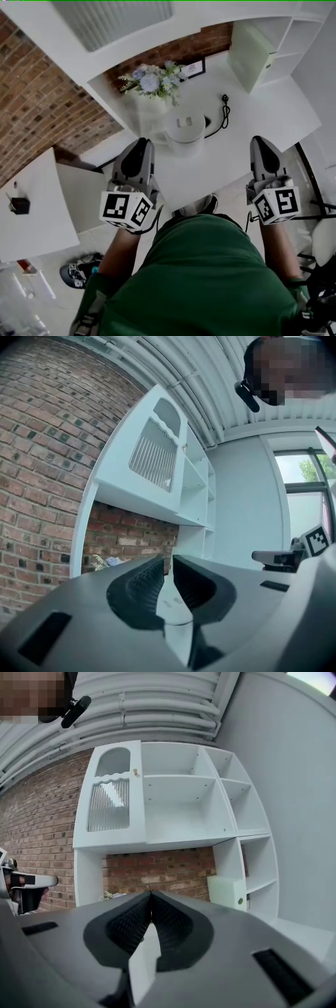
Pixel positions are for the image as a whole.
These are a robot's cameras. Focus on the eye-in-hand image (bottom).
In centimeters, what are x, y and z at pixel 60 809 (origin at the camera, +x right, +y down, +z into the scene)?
(-94.5, -27.3, 64.3)

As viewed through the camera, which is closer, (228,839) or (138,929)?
(138,929)

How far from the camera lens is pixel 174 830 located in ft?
2.213

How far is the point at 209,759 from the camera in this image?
568mm

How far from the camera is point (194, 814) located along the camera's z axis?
727 mm

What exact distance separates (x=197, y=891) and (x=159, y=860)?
33.7 centimetres

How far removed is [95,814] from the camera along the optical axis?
36.9cm

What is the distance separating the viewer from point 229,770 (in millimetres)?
726

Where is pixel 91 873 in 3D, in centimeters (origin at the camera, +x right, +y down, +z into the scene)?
(-36.4, 16.9, 42.0)

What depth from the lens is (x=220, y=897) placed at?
1.585ft

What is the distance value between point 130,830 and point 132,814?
0.064 meters

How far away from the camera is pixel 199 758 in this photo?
63.4 centimetres

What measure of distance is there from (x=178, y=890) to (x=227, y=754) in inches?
41.66

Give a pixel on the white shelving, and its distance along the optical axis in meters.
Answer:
(171, 804), 0.716 meters

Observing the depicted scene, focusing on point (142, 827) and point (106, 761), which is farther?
point (106, 761)

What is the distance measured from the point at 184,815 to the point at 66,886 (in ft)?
3.294

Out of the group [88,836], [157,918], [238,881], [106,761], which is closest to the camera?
[157,918]

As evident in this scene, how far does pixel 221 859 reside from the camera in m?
0.593
